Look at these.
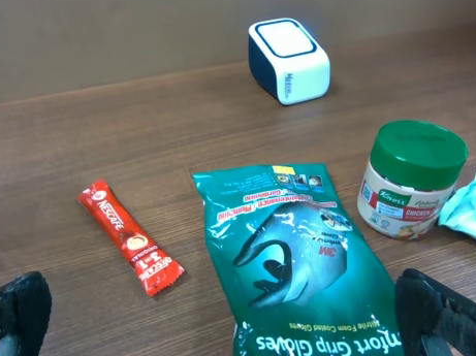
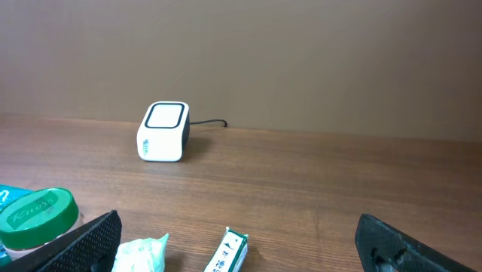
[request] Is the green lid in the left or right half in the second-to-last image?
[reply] right
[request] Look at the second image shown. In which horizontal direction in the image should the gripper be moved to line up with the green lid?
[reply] left
